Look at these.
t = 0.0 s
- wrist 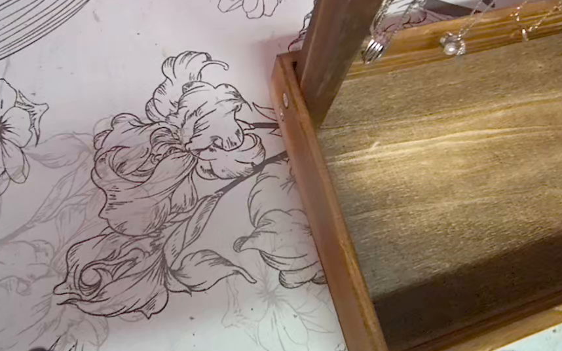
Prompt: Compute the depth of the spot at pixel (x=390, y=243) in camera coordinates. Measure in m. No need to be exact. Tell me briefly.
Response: Maybe 0.24 m.

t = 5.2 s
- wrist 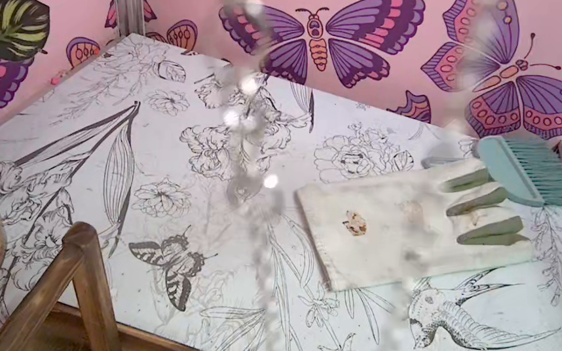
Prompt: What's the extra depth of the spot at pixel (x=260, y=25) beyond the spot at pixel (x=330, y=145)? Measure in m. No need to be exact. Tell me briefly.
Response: Roughly 0.11 m.

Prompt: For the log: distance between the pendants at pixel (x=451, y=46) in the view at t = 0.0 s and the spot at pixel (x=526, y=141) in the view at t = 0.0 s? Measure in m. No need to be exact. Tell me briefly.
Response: About 0.07 m apart.

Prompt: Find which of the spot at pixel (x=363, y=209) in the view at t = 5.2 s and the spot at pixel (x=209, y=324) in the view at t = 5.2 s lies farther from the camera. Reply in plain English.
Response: Probably the spot at pixel (x=363, y=209) in the view at t = 5.2 s.

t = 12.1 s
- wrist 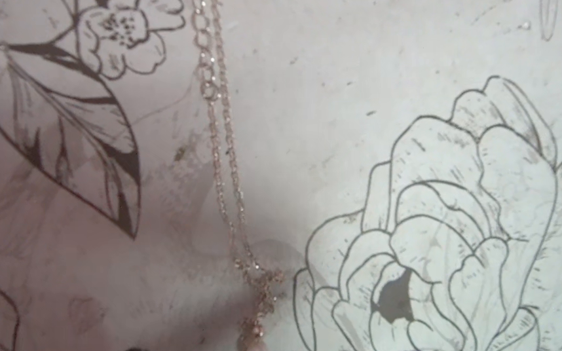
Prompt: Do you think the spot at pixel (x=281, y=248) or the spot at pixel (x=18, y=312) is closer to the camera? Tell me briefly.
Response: That's the spot at pixel (x=18, y=312).

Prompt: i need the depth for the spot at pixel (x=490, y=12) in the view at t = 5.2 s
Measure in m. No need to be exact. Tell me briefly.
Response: It's about 0.58 m away.

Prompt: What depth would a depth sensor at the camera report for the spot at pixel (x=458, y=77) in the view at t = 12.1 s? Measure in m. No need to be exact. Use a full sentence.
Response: The camera is 0.13 m from the spot at pixel (x=458, y=77) in the view at t = 12.1 s.

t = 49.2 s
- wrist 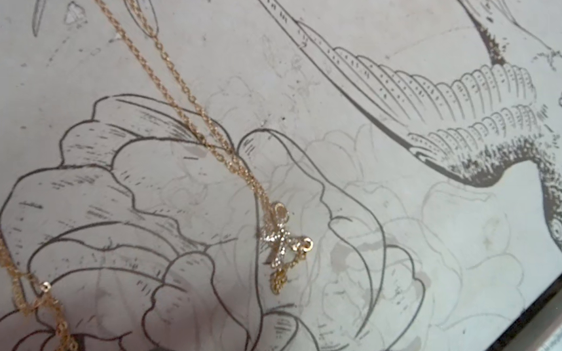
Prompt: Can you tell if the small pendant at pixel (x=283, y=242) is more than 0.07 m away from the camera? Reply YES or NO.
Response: YES

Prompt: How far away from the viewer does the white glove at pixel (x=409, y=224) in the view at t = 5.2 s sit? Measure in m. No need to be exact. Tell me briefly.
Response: Its depth is about 0.51 m.

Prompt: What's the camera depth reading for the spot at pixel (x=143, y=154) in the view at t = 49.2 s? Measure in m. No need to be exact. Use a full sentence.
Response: The spot at pixel (x=143, y=154) in the view at t = 49.2 s sits about 0.13 m away.

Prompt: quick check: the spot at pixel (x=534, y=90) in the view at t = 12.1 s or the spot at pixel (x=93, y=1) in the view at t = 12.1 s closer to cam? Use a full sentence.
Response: That would be the spot at pixel (x=93, y=1) in the view at t = 12.1 s.

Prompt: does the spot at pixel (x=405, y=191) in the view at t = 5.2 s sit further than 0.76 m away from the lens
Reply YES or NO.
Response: NO

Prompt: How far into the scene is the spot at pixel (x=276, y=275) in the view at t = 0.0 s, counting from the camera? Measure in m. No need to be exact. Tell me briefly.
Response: Estimated at 0.23 m.

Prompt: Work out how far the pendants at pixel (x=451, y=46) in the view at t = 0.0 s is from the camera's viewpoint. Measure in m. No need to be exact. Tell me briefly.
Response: It's roughly 0.25 m from the lens.

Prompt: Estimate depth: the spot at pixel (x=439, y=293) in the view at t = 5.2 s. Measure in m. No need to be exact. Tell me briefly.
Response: Its depth is about 0.46 m.

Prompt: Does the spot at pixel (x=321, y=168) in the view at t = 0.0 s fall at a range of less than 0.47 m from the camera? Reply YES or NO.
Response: YES

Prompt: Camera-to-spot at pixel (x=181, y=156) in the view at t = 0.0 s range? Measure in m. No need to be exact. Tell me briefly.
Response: Close to 0.24 m.

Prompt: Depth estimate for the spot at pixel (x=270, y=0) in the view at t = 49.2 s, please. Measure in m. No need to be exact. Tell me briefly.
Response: 0.14 m from the camera.

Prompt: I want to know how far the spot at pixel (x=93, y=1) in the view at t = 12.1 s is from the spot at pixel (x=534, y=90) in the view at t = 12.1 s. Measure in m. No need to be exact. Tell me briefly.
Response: I get 0.13 m.

